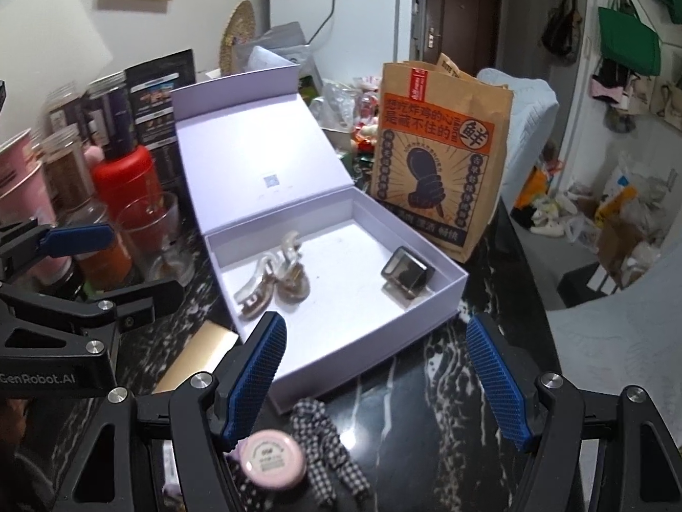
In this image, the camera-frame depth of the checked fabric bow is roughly 203 millimeters.
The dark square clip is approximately 50 millimeters in width.
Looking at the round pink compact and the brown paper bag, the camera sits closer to the round pink compact.
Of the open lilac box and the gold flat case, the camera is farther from the open lilac box.
